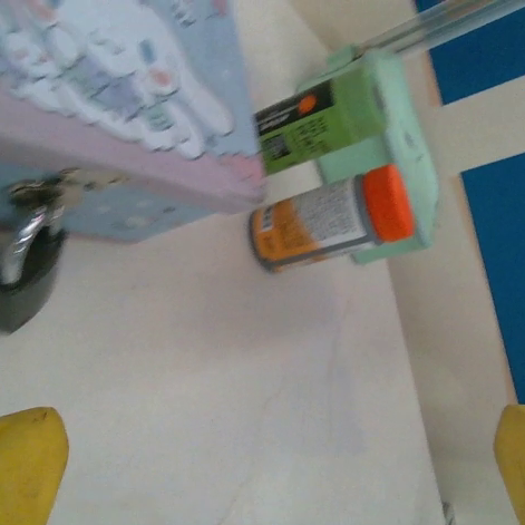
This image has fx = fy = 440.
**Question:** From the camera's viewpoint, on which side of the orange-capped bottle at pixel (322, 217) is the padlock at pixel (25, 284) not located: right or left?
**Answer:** right

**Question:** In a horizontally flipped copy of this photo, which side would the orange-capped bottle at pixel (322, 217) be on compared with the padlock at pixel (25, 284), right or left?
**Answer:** left

